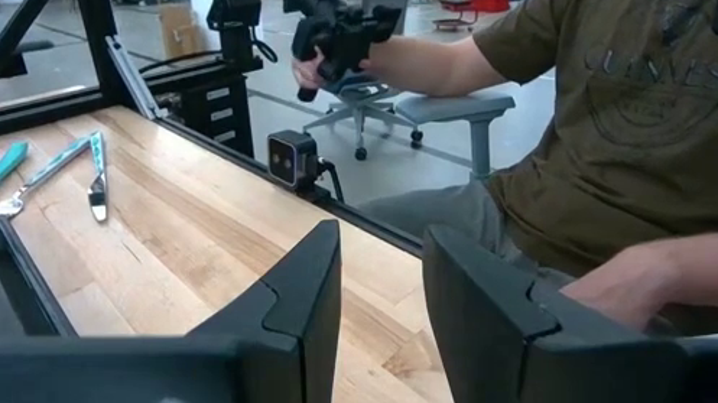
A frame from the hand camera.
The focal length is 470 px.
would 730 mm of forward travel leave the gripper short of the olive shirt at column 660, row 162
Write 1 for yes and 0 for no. 0
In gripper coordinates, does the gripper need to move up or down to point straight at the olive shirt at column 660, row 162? down
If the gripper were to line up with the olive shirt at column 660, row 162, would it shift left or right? right
